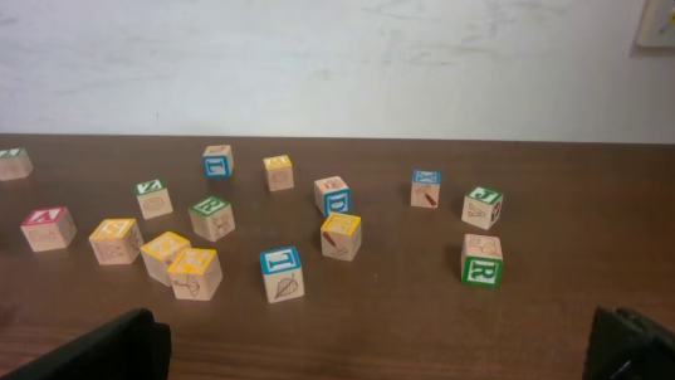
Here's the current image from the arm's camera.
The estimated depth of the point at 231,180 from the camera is 52.2cm.
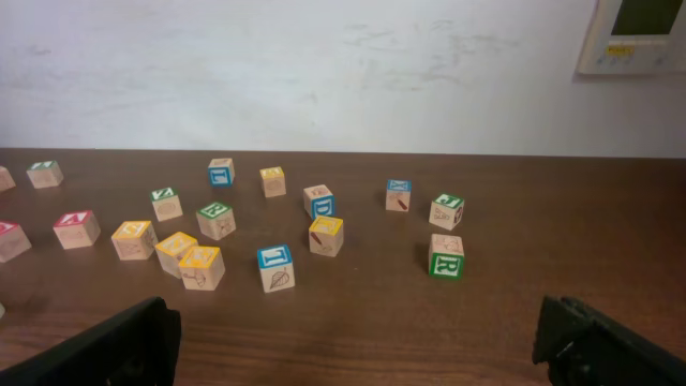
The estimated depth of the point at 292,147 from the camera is 63.7cm.
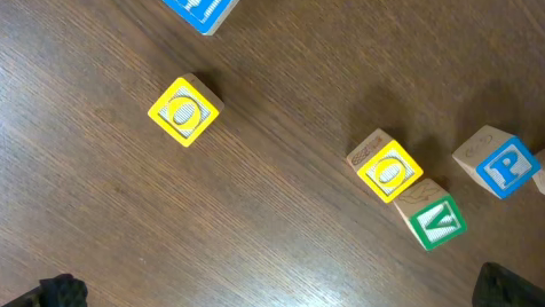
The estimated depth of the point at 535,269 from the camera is 28.3cm.
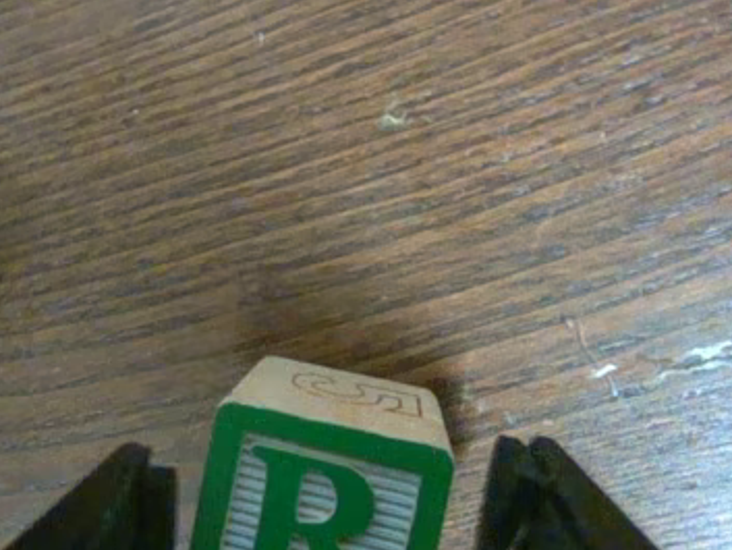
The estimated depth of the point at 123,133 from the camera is 11.4cm.
